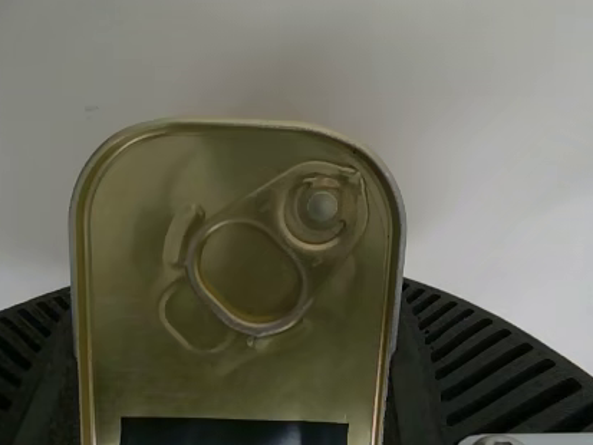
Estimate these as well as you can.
> How much more remote from the camera is the surface at x=50, y=210 than the surface at x=201, y=233?
[a] 116 millimetres [b] 62 millimetres
b
> Farther one, the surface at x=134, y=95 or the surface at x=325, y=338?
[a] the surface at x=325, y=338 [b] the surface at x=134, y=95
b
> How far does the surface at x=269, y=62 lie from the point of view of this shot?
[a] 152 millimetres [b] 98 millimetres
a
> how far the surface at x=50, y=210 from the surface at x=114, y=391
[a] 77 millimetres [b] 136 millimetres
a
> Which object lies further away from the lens, the surface at x=55, y=58 or the surface at x=114, y=391?
[a] the surface at x=114, y=391 [b] the surface at x=55, y=58
b
> Now find how far the surface at x=55, y=58 is from the surface at x=201, y=233.
[a] 89 millimetres [b] 44 millimetres
a
> What's the length of the vector from the surface at x=269, y=62 to the surface at x=325, y=338?
[a] 49 millimetres [b] 87 millimetres
b
